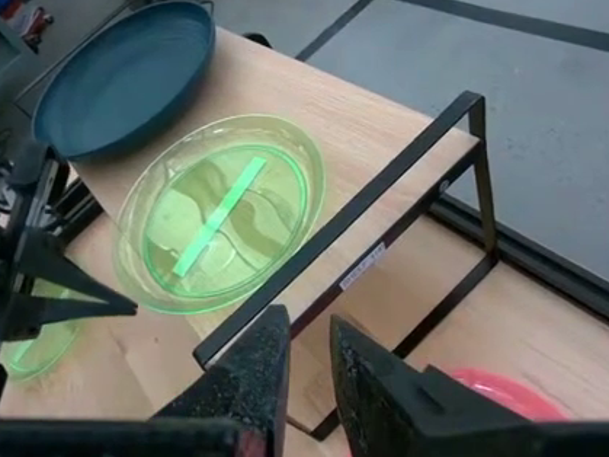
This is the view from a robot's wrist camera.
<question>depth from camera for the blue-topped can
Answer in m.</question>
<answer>Not in this picture</answer>
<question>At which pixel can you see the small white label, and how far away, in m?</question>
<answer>x=359, y=271, 0.269 metres</answer>
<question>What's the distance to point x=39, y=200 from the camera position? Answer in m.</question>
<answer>~0.291 metres</answer>
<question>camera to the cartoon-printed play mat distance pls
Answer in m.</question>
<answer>No cartoon-printed play mat visible</answer>
